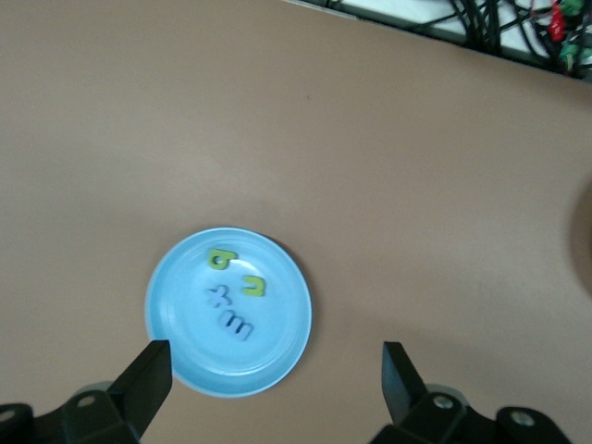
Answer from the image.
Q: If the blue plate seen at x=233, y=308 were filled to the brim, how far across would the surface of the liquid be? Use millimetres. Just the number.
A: 190
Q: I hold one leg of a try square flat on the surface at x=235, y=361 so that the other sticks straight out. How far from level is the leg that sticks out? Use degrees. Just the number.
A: 78
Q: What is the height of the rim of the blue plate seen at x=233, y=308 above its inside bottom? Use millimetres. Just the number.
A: 20
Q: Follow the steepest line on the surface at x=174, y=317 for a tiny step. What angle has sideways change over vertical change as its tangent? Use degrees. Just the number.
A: 71
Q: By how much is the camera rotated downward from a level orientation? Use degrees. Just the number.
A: 84
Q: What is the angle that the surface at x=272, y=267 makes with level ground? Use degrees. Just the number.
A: 17
